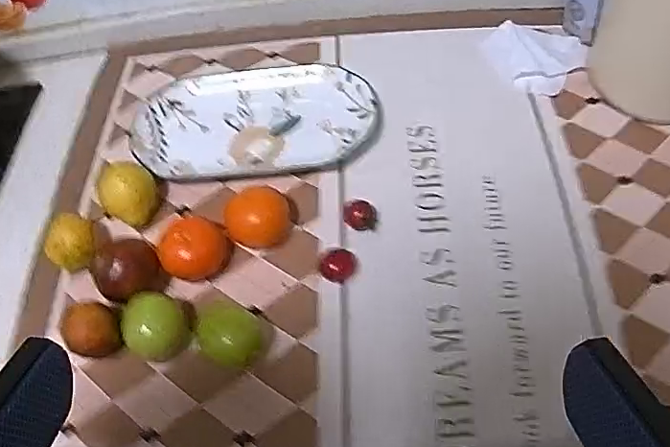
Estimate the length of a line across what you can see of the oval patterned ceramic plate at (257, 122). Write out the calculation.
Physical size ≈ 27.9 cm
Opposite edges: (131, 134), (378, 111)
Apparent size = √((378 − 131)² + (134 − 111)²) = 248 px
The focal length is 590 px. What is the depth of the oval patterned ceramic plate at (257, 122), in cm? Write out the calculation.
Depth = focal length × physical size / apparent size = 590 × 27.9 / 248 = 66.4 cm
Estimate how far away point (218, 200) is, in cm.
60.8
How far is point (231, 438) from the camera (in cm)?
44.6
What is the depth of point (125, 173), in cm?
57.4
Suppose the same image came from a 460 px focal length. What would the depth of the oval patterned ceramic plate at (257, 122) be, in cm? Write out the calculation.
Depth = focal length × physical size / apparent size = 460 × 27.9 / 248 = 51.8 cm
